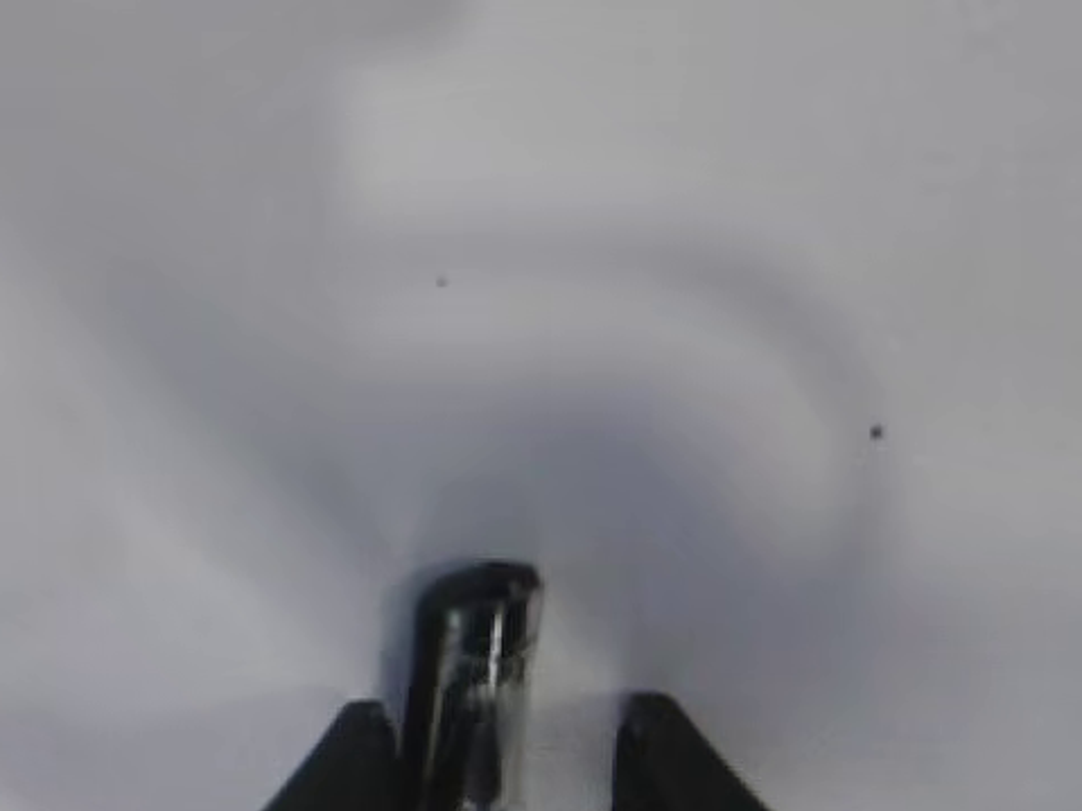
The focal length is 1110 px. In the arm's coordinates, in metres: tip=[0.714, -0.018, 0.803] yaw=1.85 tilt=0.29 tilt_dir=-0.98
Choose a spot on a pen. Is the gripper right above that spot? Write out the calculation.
Pen: pixel (470, 760)
Spot straight below the gripper: (502, 732)
Offset right in the picture ≈ -0.001 m
Offset up in the picture ≈ 0.004 m
Picture right, in the arm's axes = (cos(yaw), sin(yaw)) = (cos(1.85), sin(1.85)) = (-0.276, 0.961)
Picture up, in the arm's axes = (-sin(yaw), cos(yaw)) = (-0.961, -0.276)
Move = offset right · picture right + offset up · picture up = -0.001 · (-0.276, 0.961) + 0.004 · (-0.961, -0.276) = (-0.004, -0.002) m
Target = tip + move = (0.714, -0.018) + (-0.004, -0.002) = (0.710, -0.020) m
Distance to move = √((-0.004)² + (-0.002)²) = 0.004 m
Lined up (within 0.02 m)? 0.004 < 0.02, so yes
